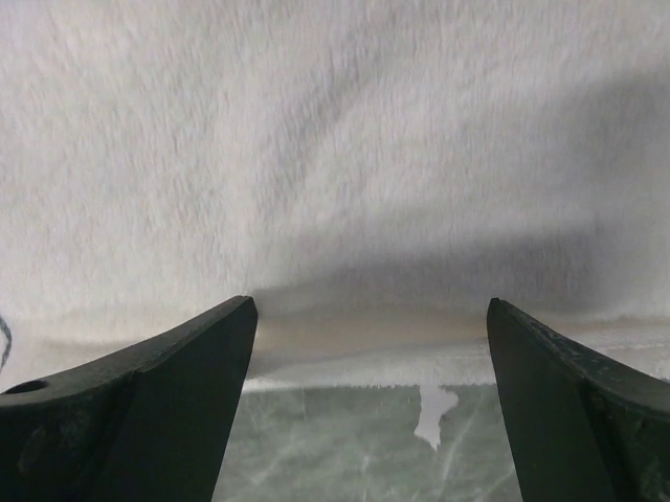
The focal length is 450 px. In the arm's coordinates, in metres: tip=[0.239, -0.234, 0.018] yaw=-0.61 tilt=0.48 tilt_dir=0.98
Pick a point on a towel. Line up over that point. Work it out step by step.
Towel: at (375, 162)
Going straight down, the gripper lands at: (371, 287)
Error right in the image ≈ 0.002 m
Error up in the image ≈ 0.046 m
Image right, in the arm's axes = (cos(yaw), sin(yaw)) = (cos(-0.61), sin(-0.61)) = (0.820, -0.573)
Image up, in the arm's axes = (-sin(yaw), cos(yaw)) = (0.573, 0.820)
Move = error right · image right + error up · image up = 0.002 · (0.820, -0.573) + 0.046 · (0.573, 0.820) = (0.028, 0.037) m
New position = tip + move = (0.239, -0.234) + (0.028, 0.037) = (0.267, -0.197) m
Distance to move = √(0.028² + 0.037²) = 0.046 m
Lined up to begin with (within 0.02 m)? 0.046 ≥ 0.02, so no
